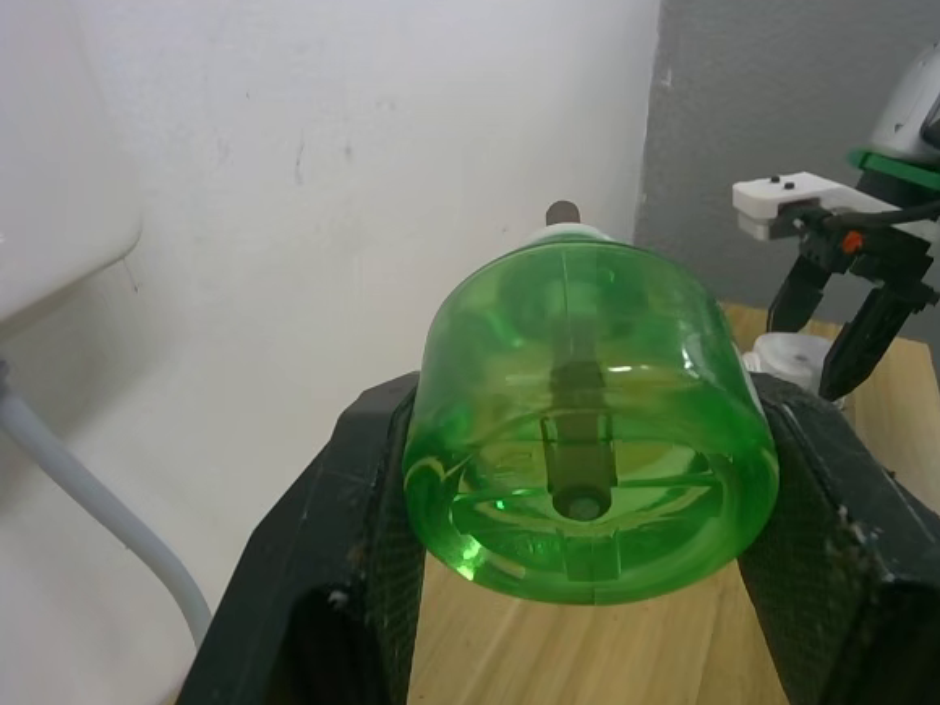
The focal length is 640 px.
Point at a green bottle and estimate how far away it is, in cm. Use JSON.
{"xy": [592, 464], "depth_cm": 7.0}
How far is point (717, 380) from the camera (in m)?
0.07
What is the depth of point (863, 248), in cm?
31.2
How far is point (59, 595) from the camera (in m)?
0.18
